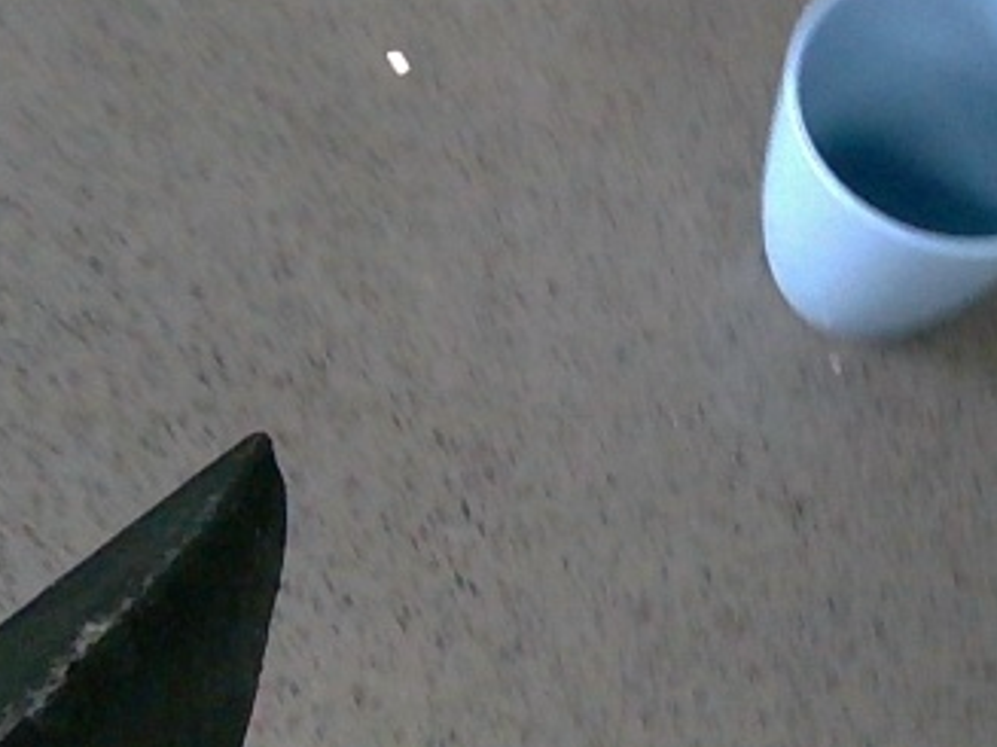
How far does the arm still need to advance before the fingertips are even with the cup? About 230mm, forward only.
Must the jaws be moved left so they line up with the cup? no
